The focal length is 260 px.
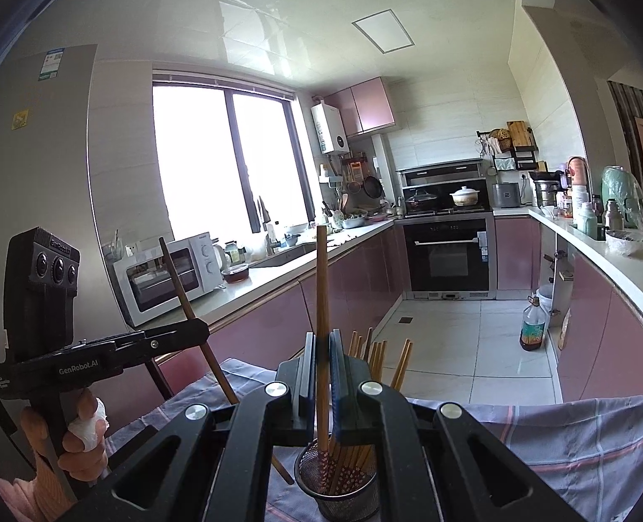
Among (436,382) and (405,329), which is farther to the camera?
(405,329)

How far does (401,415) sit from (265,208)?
1509 mm

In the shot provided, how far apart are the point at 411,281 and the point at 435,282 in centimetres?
23.7

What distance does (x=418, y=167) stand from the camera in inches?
93.38

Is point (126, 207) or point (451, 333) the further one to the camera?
point (451, 333)

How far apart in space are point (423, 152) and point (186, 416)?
283.1 cm

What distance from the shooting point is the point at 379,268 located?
195.4cm

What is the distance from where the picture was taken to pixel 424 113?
2.224 metres

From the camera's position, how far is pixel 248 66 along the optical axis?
1574 mm

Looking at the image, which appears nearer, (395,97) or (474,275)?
(474,275)

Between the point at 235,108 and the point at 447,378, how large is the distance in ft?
7.940

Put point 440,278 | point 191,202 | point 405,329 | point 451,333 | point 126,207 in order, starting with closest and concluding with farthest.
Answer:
point 126,207, point 191,202, point 451,333, point 405,329, point 440,278

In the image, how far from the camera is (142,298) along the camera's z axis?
76.6cm

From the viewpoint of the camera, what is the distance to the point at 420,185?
2.385m

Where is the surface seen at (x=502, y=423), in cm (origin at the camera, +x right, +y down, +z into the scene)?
(24.7, 21.4, 22.9)

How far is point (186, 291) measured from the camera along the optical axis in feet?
2.981

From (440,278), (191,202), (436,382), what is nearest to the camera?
(436,382)

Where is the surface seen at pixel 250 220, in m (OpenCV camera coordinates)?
(-0.521, -0.300, 1.823)

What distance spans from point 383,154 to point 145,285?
2.525 metres

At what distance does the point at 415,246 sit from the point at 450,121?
139.4 cm

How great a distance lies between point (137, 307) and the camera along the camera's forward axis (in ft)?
2.434

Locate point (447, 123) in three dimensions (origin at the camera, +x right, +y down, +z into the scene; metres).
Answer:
(1.278, -1.429, 2.125)

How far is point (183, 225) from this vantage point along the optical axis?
1.366 m
